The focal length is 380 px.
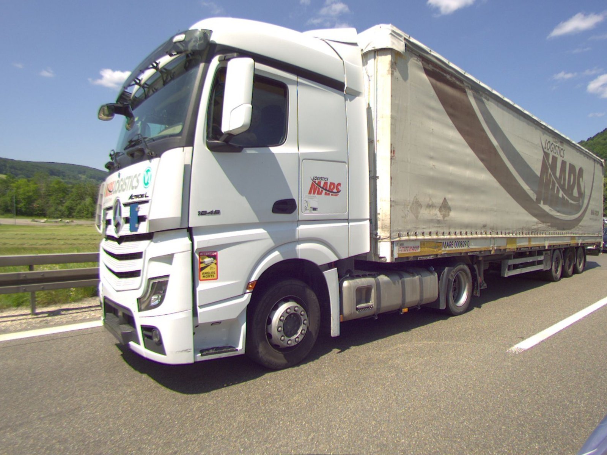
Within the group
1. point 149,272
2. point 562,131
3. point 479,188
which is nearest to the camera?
point 149,272

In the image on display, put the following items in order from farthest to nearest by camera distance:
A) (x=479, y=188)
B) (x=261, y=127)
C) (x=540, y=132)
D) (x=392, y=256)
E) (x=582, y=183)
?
(x=582, y=183), (x=540, y=132), (x=479, y=188), (x=392, y=256), (x=261, y=127)

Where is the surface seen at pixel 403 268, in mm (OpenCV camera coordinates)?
(1480, 578, 5484)

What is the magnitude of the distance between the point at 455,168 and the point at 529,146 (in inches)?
139

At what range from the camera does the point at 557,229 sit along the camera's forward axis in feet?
31.9

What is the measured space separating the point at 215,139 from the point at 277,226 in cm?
104

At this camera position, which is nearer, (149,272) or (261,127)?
(261,127)

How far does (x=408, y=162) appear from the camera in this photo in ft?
17.0

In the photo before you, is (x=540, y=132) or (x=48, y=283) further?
(x=540, y=132)

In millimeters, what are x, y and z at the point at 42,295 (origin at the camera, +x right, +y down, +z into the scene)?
(-4712, 1185, 7041)

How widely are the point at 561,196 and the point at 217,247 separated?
33.8 ft

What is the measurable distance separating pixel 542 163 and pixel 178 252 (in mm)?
8984

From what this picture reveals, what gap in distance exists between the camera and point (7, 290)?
5840mm

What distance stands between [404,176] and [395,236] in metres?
0.82

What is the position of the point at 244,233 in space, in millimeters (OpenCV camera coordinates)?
(-560, 58, 3648)

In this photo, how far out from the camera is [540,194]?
28.9 ft

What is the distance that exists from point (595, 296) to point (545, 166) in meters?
3.18

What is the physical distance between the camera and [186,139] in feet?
11.4

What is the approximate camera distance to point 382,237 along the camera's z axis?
506 centimetres

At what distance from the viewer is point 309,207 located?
408 centimetres

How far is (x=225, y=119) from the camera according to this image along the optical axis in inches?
141

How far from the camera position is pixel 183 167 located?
3.38m

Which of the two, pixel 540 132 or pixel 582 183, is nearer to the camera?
pixel 540 132
